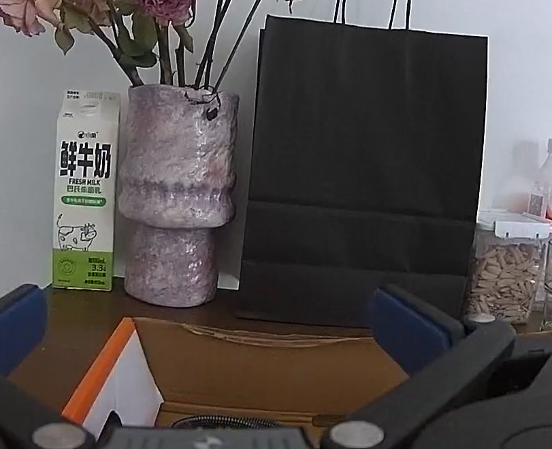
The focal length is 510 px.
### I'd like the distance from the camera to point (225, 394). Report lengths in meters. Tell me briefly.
Measured from the camera, point (225, 394) is 0.343 meters away.

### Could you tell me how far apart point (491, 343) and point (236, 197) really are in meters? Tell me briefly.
Measured in 3D, the distance from point (491, 343) to point (236, 197) is 0.497 meters.

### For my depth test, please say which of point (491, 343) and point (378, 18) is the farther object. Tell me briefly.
Comparing point (491, 343) with point (378, 18), the object at greater depth is point (378, 18).

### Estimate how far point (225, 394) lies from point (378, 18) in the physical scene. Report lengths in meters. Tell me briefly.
Point (225, 394) lies at a distance from point (378, 18) of about 0.476 meters.

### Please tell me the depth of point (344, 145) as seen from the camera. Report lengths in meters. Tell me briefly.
The camera is separated from point (344, 145) by 0.527 meters.

